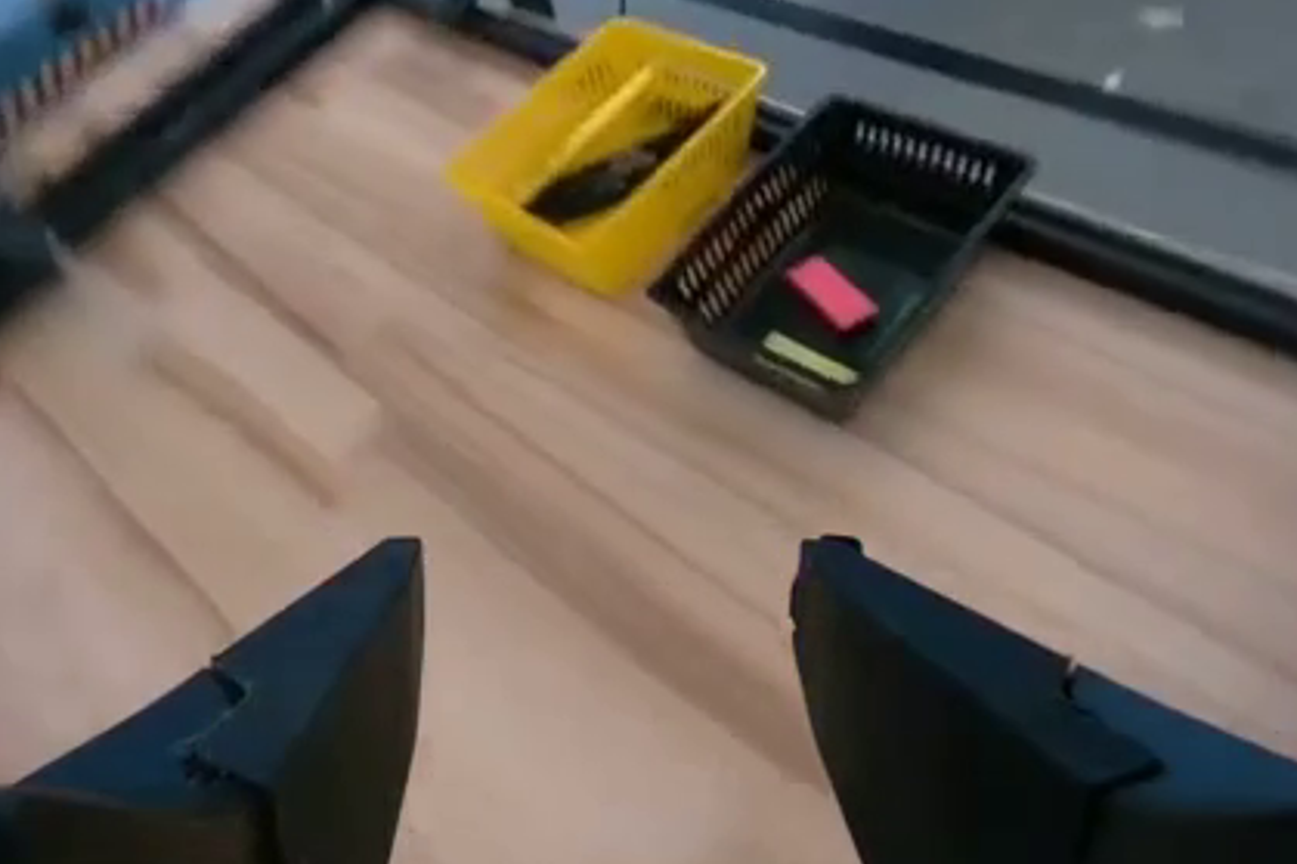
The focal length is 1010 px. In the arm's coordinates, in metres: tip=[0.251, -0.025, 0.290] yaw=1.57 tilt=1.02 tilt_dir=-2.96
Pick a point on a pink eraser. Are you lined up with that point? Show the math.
Pink eraser: pixel (818, 280)
Spot straight below the gripper: below the image
Error right in the image: about 0.057 m
Error up in the image: about 0.304 m
Image right, in the arm's axes = (cos(yaw), sin(yaw)) = (cos(1.57), sin(1.57)) = (0.001, 1.000)
Image up, in the arm's axes = (-sin(yaw), cos(yaw)) = (-1.000, 0.001)
Move = error right * image right + error up * image up = 0.057 * (0.001, 1.000) + 0.304 * (-1.000, 0.001) = (-0.304, 0.057) m
New position = tip + move = (0.251, -0.025) + (-0.304, 0.057) = (-0.053, 0.032) m
Distance to move = sqrt((-0.304)^2 + 0.057^2) = 0.309 m
Lined up (within 0.02 m)? 0.309 >= 0.02, so no
